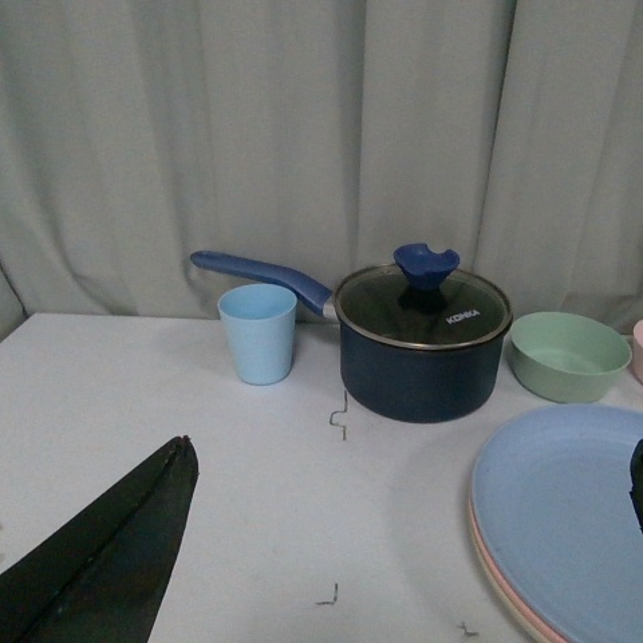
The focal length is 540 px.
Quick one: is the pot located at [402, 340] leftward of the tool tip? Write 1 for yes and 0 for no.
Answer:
0
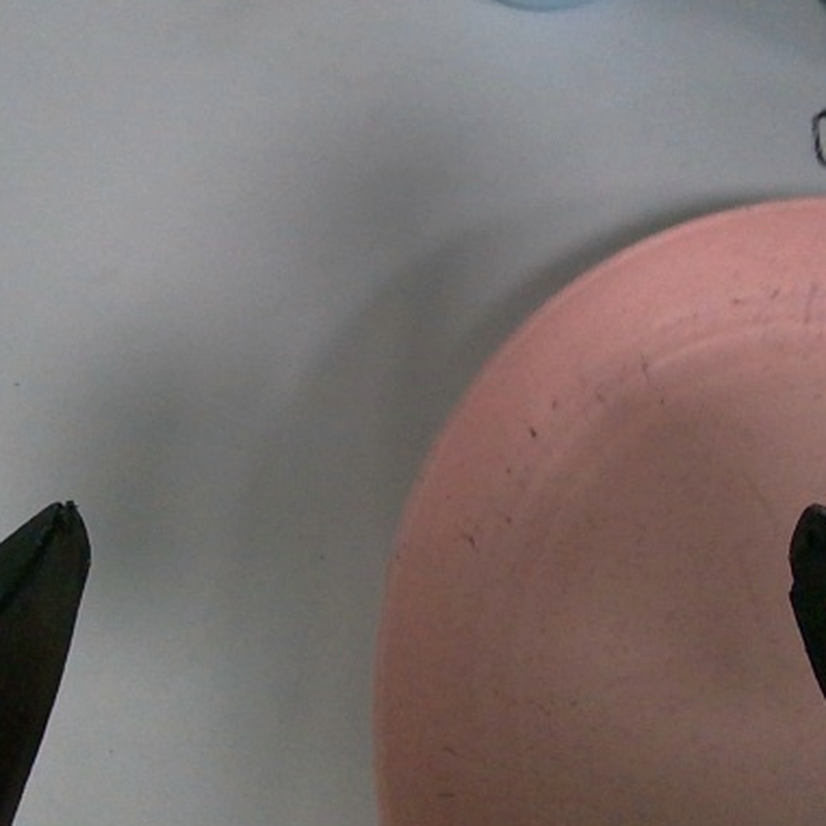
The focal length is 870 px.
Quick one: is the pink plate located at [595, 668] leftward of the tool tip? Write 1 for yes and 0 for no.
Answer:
0
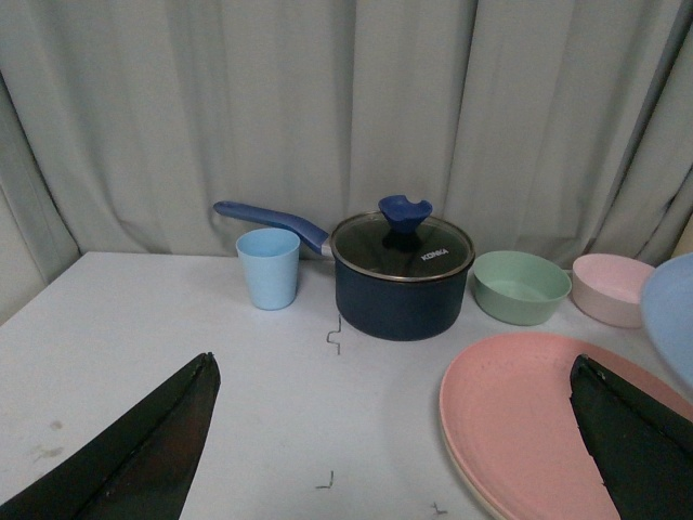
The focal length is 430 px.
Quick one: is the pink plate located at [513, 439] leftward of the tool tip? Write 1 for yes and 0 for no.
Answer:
0
